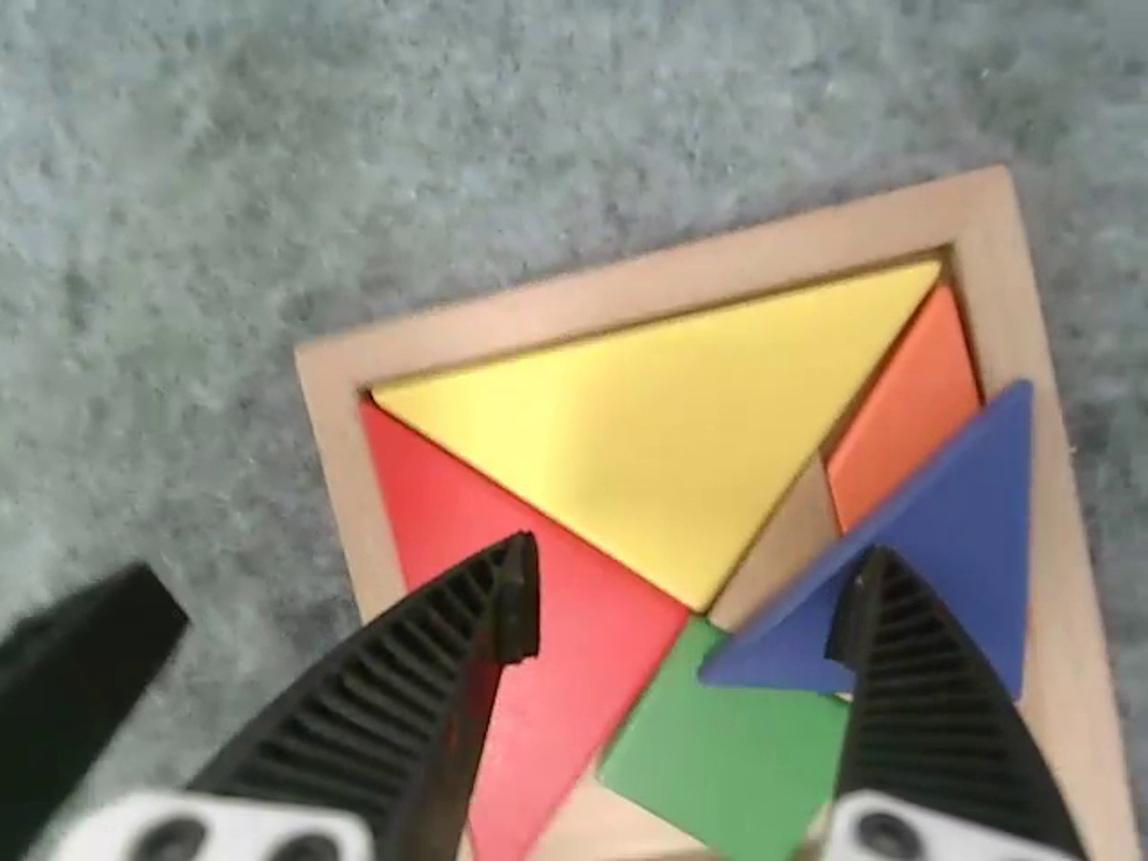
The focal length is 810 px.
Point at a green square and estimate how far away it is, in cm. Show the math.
Pixel: (736, 754)
Edge pixels: (682, 829), (767, 692)
Size in pixels = sqrt((767 - 682)^2 + (829 - 692)^2) = 161 px
Actual size: about 2.9 cm
Distance from the camera = focal length * actual size / size in pixels = 810 * 2.9 / 161 = 14.6 cm
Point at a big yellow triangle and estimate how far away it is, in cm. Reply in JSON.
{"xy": [682, 420], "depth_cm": 13.5}
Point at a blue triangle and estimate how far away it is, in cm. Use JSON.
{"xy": [942, 547], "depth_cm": 12.4}
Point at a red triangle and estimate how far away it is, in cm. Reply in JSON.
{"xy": [603, 657], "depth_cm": 14.1}
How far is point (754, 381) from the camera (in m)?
0.132
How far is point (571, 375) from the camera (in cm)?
13.7
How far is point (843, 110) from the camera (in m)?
0.134
